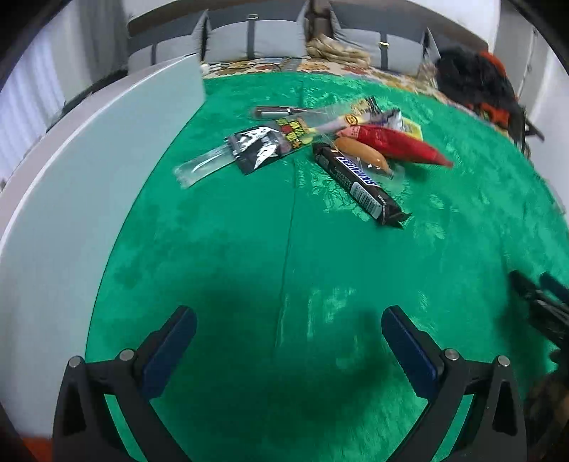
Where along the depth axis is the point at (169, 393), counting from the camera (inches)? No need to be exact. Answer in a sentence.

The range from the camera to the point at (169, 393) is 4 in.

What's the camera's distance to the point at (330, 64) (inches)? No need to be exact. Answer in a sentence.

The point at (330, 64) is at a depth of 29 in.

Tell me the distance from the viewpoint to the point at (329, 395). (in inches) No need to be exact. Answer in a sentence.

The point at (329, 395) lies at roughly 4 in from the camera.

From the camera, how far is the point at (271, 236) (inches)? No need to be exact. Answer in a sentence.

The z-distance from the camera to the point at (271, 236) is 6 in.

